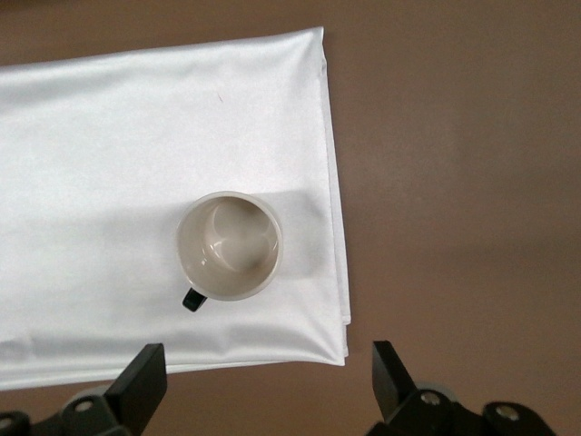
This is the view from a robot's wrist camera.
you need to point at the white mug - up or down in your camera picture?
up
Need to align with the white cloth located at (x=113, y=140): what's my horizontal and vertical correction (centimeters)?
18.0 centimeters to the left; 12.0 centimeters up
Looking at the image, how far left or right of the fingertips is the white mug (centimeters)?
5.6 centimeters to the left
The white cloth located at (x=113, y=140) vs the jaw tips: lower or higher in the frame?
higher
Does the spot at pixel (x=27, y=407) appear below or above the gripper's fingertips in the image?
below
